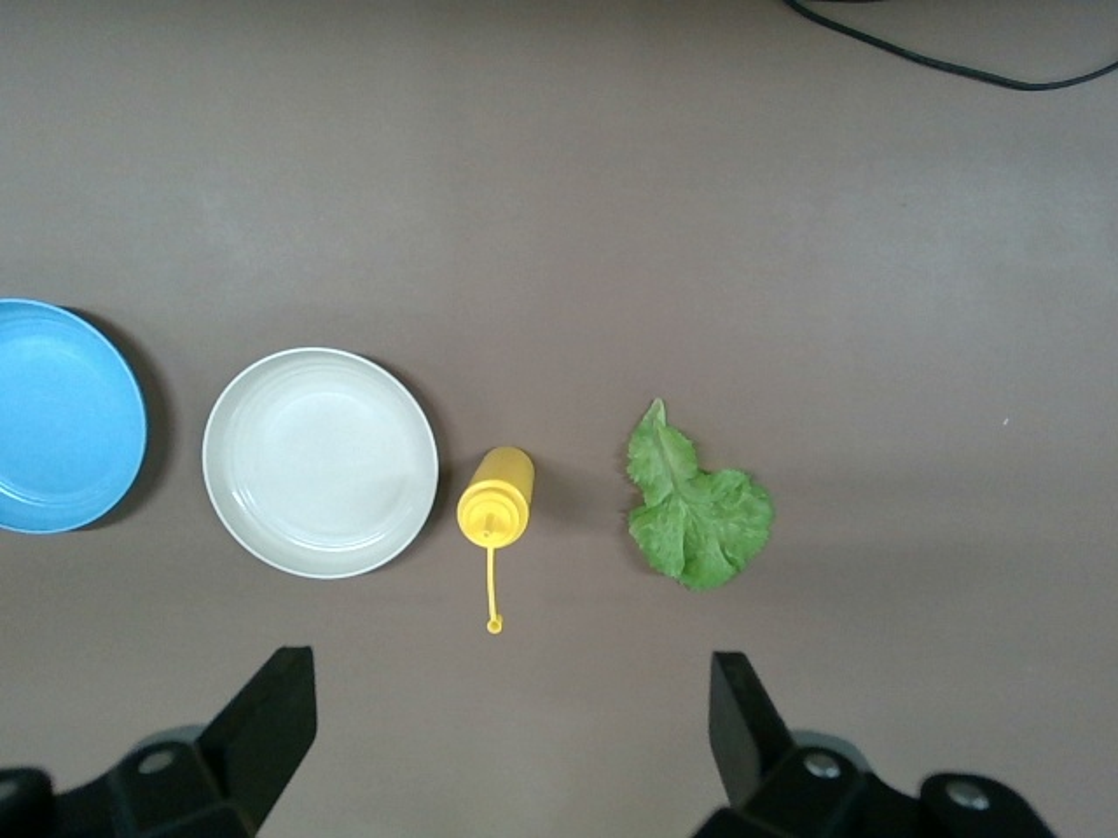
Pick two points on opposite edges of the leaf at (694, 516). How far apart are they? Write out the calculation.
Actual span ≈ 13.9 cm
Opposite edges: (629, 460), (747, 561)
Span in the image = √((747 − 629)² + (561 − 460)²) = 155 px
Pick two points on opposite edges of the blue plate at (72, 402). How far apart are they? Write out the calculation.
Actual span ≈ 18.2 cm
Opposite edges: (73, 315), (73, 528)
Span in the image = 528 − 315 = 213 px
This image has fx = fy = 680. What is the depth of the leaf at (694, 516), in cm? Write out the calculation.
Depth = focal length × actual span ÷ span in the image = 680 × 13.9 ÷ 155 = 61.0 cm
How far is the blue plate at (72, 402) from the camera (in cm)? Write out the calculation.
Depth = focal length × actual span ÷ span in the image = 680 × 18.2 ÷ 213 = 58.1 cm
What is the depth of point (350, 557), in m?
0.587
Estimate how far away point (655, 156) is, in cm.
54.9
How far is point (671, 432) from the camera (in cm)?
57.4
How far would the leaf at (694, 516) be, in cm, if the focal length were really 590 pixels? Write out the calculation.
Depth = focal length × actual span ÷ span in the image = 590 × 13.9 ÷ 155 = 52.9 cm
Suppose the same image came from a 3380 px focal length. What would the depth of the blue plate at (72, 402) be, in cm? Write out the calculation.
Depth = focal length × actual span ÷ span in the image = 3380 × 18.2 ÷ 213 = 288.8 cm
